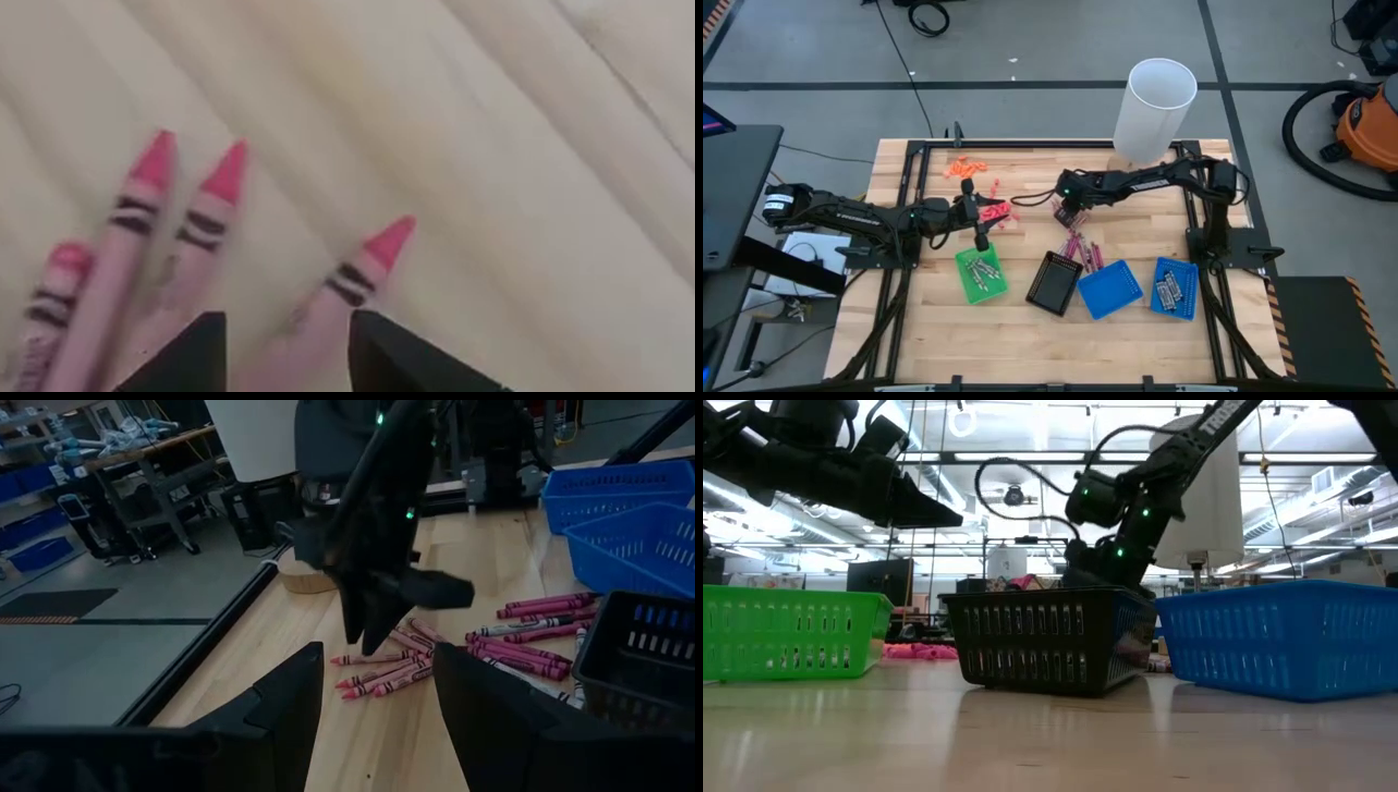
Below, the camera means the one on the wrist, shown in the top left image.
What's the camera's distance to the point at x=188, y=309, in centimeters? 12.6 centimeters
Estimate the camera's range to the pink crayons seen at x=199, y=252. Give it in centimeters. 12.9 centimeters
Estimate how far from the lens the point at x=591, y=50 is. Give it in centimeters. 15.8 centimeters
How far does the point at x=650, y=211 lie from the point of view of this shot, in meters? 0.151 meters
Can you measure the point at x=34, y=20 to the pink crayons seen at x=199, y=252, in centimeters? 6.6 centimeters
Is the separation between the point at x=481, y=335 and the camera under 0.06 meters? no
